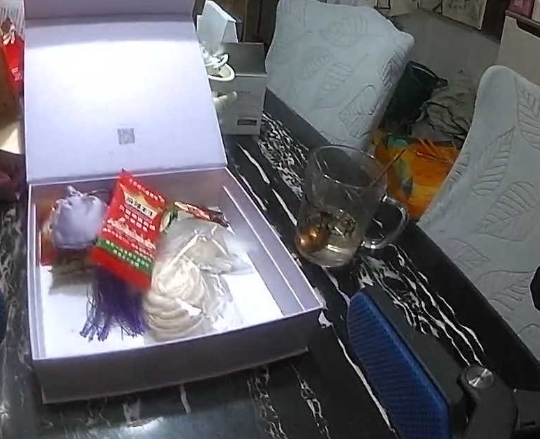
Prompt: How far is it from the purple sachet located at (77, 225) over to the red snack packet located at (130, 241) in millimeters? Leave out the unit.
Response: 50

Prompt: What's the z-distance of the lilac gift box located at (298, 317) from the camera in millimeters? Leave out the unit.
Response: 326

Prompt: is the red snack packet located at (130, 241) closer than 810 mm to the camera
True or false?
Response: True.

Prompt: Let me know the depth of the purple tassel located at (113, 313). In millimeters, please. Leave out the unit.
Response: 341

